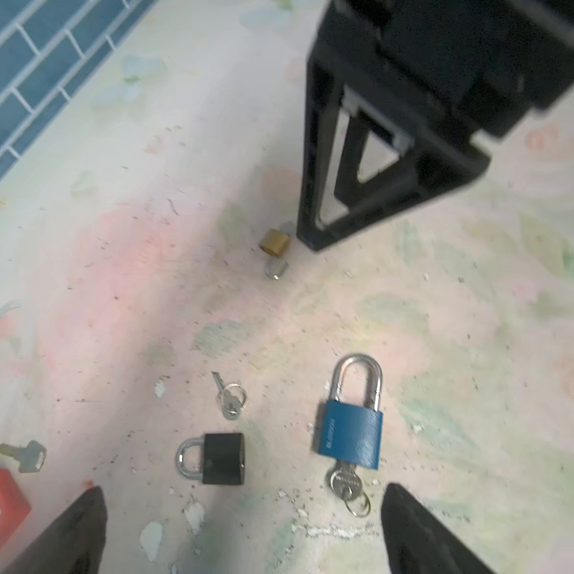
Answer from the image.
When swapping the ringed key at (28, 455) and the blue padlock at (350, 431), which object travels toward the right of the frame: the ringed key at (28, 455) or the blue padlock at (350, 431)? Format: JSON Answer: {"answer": "the ringed key"}
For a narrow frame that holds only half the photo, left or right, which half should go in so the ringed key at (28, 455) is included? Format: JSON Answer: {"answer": "left"}
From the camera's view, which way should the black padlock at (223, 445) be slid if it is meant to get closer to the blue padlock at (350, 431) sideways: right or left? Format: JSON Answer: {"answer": "right"}
